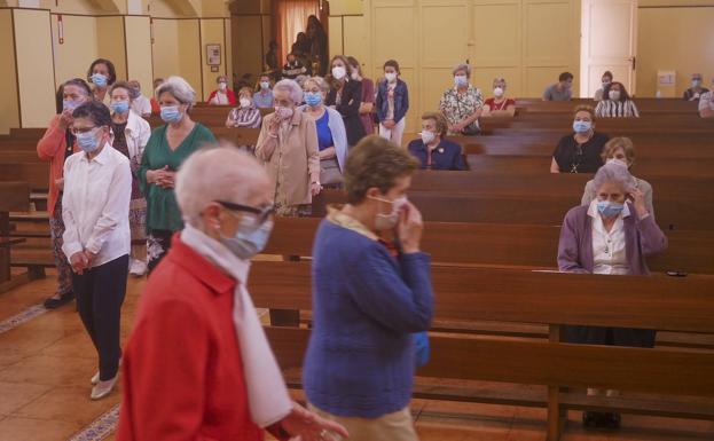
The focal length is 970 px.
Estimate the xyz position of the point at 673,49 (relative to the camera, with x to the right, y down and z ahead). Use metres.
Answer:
(6.22, -3.36, 19.16)

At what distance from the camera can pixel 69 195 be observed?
184 inches

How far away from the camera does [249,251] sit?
2002 mm

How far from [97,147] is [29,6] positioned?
10294 millimetres

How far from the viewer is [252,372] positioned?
198 centimetres

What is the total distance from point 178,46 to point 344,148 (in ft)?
42.9

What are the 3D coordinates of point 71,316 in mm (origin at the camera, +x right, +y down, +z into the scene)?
(-1906, 643, 6508)

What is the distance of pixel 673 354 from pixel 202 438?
256 cm

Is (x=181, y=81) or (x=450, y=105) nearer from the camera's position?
(x=181, y=81)

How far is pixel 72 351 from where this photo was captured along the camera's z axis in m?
5.75

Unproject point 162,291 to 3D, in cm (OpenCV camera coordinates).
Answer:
(-38, 14, 188)

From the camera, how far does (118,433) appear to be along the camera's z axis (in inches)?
78.3

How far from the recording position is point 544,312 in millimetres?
4102

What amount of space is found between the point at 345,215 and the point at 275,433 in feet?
2.22

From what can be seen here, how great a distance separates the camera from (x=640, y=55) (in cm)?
1938

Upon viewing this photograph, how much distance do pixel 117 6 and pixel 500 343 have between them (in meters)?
14.0

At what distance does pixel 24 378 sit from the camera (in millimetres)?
5258

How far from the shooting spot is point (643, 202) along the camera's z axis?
510 cm

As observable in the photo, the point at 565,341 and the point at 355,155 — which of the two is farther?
the point at 565,341

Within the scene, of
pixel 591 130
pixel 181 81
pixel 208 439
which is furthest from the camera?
pixel 591 130

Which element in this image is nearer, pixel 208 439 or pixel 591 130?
pixel 208 439

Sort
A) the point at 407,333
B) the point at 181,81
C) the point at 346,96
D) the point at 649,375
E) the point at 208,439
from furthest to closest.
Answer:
the point at 346,96 > the point at 181,81 > the point at 649,375 > the point at 407,333 > the point at 208,439

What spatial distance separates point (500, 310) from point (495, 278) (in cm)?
14
